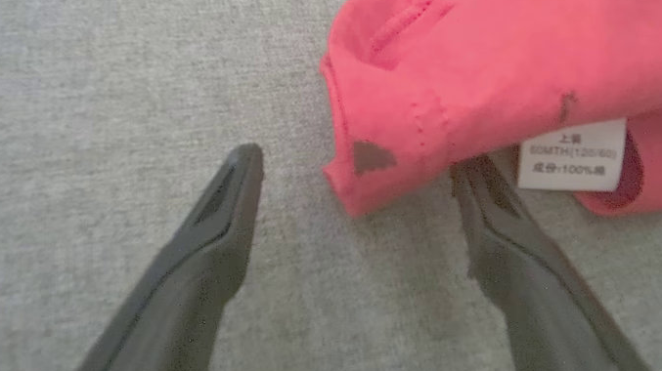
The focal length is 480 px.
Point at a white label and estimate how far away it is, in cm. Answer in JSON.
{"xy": [573, 156], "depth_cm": 12.3}
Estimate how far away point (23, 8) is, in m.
0.127
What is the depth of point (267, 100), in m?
0.127
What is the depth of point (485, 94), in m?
0.086
